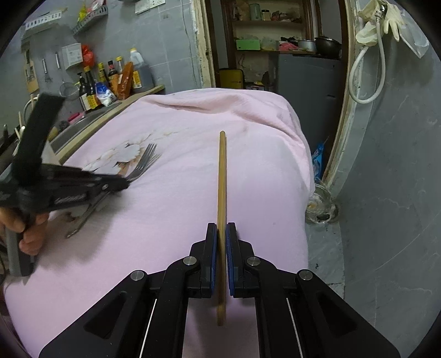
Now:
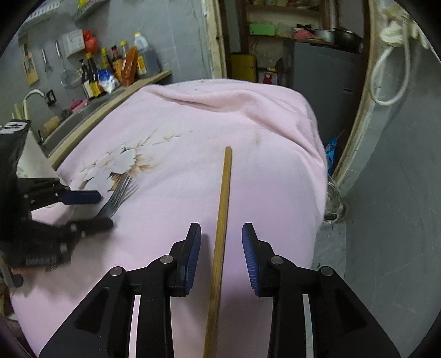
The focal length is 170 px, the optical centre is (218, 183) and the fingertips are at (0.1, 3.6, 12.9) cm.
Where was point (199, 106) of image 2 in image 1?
[193, 110]
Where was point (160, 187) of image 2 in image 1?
[163, 168]
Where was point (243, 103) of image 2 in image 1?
[231, 103]
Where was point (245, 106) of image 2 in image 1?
[233, 107]
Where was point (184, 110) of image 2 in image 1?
[180, 113]
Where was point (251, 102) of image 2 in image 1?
[238, 102]
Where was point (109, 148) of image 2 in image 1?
[113, 146]
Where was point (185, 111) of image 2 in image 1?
[181, 114]
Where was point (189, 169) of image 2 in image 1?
[187, 154]
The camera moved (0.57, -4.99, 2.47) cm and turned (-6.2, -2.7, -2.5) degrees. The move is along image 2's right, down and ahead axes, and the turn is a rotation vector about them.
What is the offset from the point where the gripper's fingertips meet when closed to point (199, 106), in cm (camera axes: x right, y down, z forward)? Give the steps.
Match in image 1: (193, 110)
Lens distortion: too large to triangulate
Estimated depth ≈ 29.1 cm
Right of the camera ≈ -3.6 cm
Down from the camera ≈ -14.3 cm
Offset = (right, down, depth) - fingertips = (-3.6, -14.3, 29.1) - (0.1, 3.6, 12.9) = (-3.7, -17.9, 16.2) cm
If I closed now, would that point be between the fingertips? no
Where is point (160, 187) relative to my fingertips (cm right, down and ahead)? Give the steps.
Match in image 1: (163, 168)
Lens distortion: small
Without the rotation = (163, 168) rotated by (6.2, 2.7, 2.5) degrees = (172, 147)
Shift in y = 147 - 187 = -40 px
Pixels from centre = 147 - 183 = -36 px
Depth = (focal length × move down - pixels from centre × move ahead) / shift = (170 × (-4.99) - (-36) × 2.47) / (-40) = (-848.3 - (-88.92)) / (-40) = -759.38 / (-40) = 19.0 cm
Right of the camera ≈ -6.8 cm
Down from the camera ≈ 0.4 cm
Offset = (right, down, depth) - fingertips = (-6.8, 0.4, 19.0) - (0.1, 3.6, 12.9) = (-6.9, -3.2, 6.1) cm
If I closed now, would that point be between the fingertips? no
